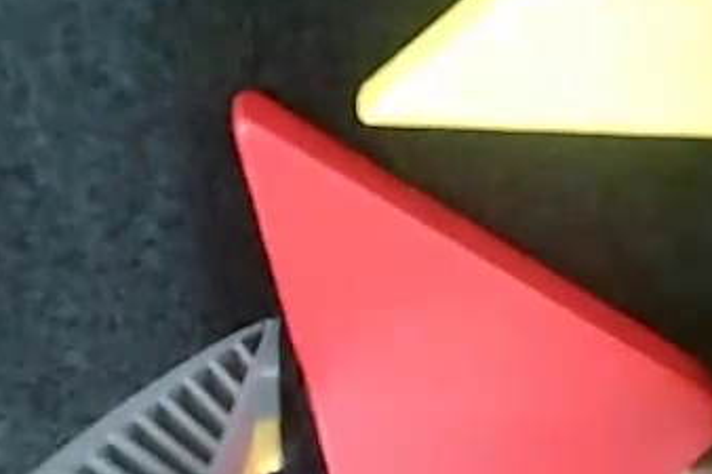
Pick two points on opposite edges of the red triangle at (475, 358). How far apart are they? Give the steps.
Physical size ≈ 3.6 cm
Opposite edges: (311, 405), (627, 316)
Apparent size = √((627 - 311)² + (405 - 316)²) = 328 px
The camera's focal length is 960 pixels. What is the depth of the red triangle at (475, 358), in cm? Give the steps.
Depth = focal length · physical size / apparent size = 960 · 3.6 / 328 = 10.5 cm
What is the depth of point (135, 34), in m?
0.094
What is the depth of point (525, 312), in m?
0.100
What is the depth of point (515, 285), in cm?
9.9
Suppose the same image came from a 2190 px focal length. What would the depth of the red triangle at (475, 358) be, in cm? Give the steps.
Depth = focal length · physical size / apparent size = 2190 · 3.6 / 328 = 24.0 cm
